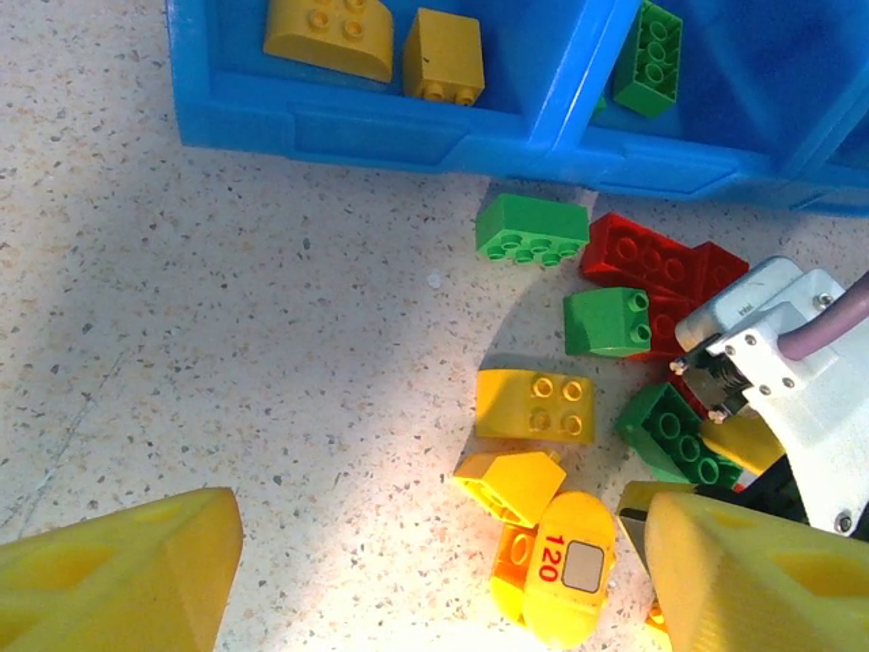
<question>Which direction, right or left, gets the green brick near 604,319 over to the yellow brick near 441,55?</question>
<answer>left</answer>
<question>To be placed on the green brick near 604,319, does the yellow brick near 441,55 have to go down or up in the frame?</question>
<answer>down</answer>
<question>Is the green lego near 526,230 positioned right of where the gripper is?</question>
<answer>yes</answer>
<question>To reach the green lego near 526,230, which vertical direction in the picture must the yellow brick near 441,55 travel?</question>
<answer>down</answer>
